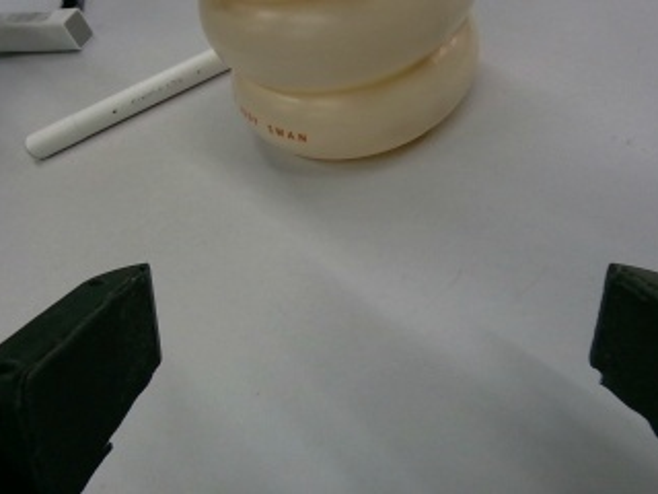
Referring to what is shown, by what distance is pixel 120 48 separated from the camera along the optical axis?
28.4 centimetres

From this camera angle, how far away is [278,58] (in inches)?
5.54

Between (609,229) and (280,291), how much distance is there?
0.108 metres

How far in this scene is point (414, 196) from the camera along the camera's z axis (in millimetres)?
164

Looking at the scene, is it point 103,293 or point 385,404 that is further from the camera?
point 385,404

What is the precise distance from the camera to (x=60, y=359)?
0.063 m

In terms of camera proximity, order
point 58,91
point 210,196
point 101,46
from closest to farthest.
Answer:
point 210,196 → point 58,91 → point 101,46

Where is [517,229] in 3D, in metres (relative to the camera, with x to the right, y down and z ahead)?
(0.062, -0.006, 0.147)

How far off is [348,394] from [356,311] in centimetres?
2.6

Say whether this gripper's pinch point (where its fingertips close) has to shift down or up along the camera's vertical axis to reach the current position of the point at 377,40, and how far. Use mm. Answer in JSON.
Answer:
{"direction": "up", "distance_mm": 68}

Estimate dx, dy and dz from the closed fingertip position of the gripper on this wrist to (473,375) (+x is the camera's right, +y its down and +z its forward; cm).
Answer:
(3.1, 2.9, 1.2)

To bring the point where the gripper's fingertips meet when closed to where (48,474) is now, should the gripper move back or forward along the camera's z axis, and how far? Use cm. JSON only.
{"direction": "back", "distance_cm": 5.2}

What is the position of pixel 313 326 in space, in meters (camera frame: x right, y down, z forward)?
(-0.005, 0.025, 0.143)

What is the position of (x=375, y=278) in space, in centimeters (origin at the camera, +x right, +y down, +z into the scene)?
(1.5, 1.1, 14.8)

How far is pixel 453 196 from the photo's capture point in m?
0.161

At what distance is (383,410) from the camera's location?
0.406ft

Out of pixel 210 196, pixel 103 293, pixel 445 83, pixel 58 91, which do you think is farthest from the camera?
pixel 58 91

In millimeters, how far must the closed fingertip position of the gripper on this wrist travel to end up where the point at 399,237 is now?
47

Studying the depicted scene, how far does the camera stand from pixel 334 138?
0.163 meters

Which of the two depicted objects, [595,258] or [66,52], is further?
[66,52]

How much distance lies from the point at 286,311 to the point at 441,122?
10.1 cm

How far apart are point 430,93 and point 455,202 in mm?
40

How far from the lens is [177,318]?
0.156 metres

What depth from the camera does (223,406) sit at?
134 millimetres

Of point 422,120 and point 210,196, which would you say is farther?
point 210,196

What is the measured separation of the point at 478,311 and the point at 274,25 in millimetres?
105

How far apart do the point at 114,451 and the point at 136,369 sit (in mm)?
72
